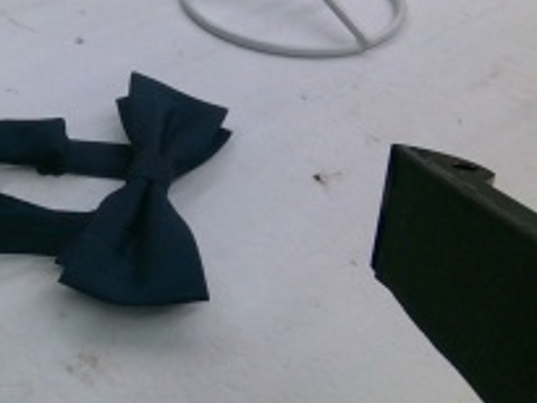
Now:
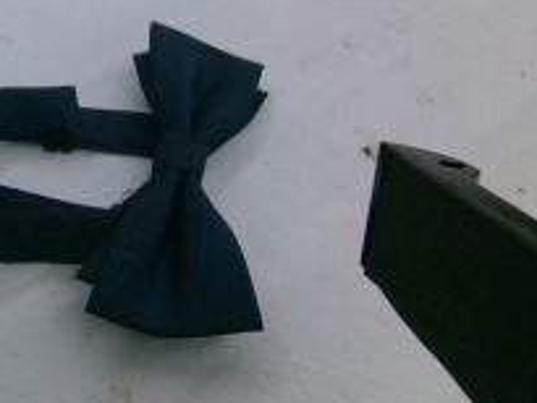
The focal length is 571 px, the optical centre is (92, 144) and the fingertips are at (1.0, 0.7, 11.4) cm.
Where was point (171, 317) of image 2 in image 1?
[133, 291]
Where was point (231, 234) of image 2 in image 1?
[186, 226]
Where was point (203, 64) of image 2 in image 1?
[174, 106]
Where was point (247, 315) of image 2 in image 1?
[196, 288]
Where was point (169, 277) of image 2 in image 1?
[133, 260]
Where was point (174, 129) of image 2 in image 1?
[145, 150]
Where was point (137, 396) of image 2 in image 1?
[102, 362]
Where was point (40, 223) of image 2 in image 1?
[27, 219]
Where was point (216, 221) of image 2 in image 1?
[174, 216]
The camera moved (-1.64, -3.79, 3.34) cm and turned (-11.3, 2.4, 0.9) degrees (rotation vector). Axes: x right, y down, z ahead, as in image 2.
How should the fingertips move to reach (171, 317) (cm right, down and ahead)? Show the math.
Same point in image 1: (133, 291)
Lens distortion: small
Without the rotation = (133, 291) rotated by (11.3, -2.4, -0.9) degrees = (109, 175)
Disparity in y = 175 - 317 = -142 px
Pixels from centre = 175 - 144 = 31 px
Depth = (focal length * move down - pixels from centre * move ahead) / disparity = (571 * (-3.79) - 31 * 3.34) / (-142) = (-2164.09 - 103.54) / (-142) = -2267.63 / (-142) = 16.0 cm
Right of the camera = (x - centre x) * depth / focal length = (171 - 92) * 16.0 / 571 = 2.2 cm
Down from the camera = (y - centre y) * depth / focal length = (317 - 144) * 16.0 / 571 = 4.8 cm
Offset = (right, down, depth) - fingertips = (2.2, 4.8, 16.0) - (1.0, 0.7, 11.4) = (1.2, 4.1, 4.6) cm
Would closing now pinch that exact spot? no
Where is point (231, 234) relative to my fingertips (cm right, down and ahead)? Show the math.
Same point in image 1: (186, 226)
Lens distortion: small
Without the rotation = (186, 226) rotated by (11.3, -2.4, -0.9) degrees = (161, 111)
Disparity in y = 111 - 234 = -123 px
Pixels from centre = 111 - 144 = -33 px
Depth = (focal length * move down - pixels from centre * move ahead) / disparity = (571 * (-3.79) - (-33) * 3.34) / (-123) = (-2164.09 - (-110.22)) / (-123) = -2053.87 / (-123) = 16.7 cm
Right of the camera = (x - centre x) * depth / focal length = (231 - 92) * 16.7 / 571 = 4.1 cm
Down from the camera = (y - centre y) * depth / focal length = (234 - 144) * 16.7 / 571 = 2.6 cm
Offset = (right, down, depth) - fingertips = (4.1, 2.6, 16.7) - (1.0, 0.7, 11.4) = (3.1, 1.9, 5.3) cm
Would closing now pinch that exact spot? no
